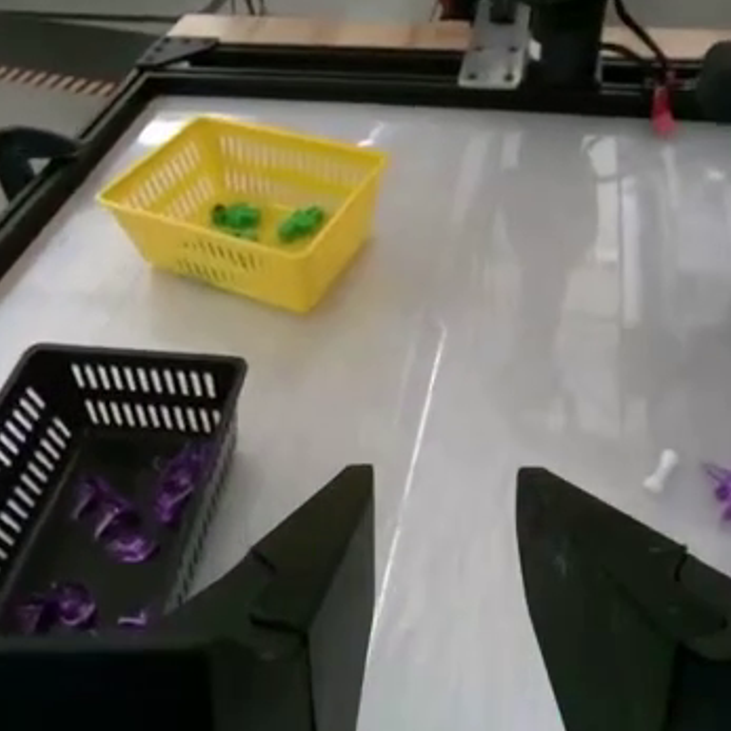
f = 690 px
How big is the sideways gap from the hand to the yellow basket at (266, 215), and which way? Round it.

Left 4 in.

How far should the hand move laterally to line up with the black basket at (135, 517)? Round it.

Left 5 in.

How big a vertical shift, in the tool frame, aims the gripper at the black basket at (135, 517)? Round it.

Down 5 in.

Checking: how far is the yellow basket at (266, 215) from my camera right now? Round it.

About 19 in.

